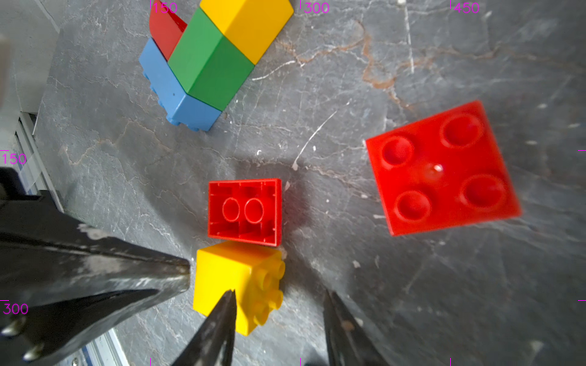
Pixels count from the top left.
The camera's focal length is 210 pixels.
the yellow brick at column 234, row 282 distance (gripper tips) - 2.6 centimeters
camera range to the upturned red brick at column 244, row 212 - 11.3 centimeters
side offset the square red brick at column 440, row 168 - right by 4.5 centimeters
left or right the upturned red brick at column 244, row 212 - left
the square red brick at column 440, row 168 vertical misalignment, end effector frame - up by 6.5 centimeters
